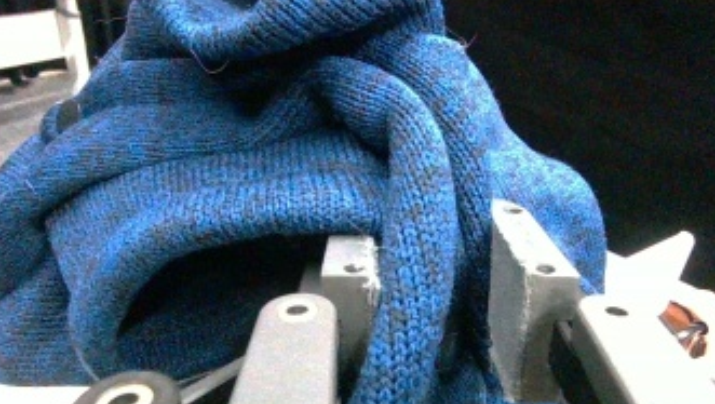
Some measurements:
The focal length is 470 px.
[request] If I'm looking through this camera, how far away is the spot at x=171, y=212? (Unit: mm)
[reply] 90
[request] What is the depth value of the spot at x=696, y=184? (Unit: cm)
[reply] 103.9
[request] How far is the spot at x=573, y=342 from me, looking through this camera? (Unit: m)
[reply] 0.070
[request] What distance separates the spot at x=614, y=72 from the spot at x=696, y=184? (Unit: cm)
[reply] 32.5
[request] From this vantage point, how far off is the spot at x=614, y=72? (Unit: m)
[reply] 1.072
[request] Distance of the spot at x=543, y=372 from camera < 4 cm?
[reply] no
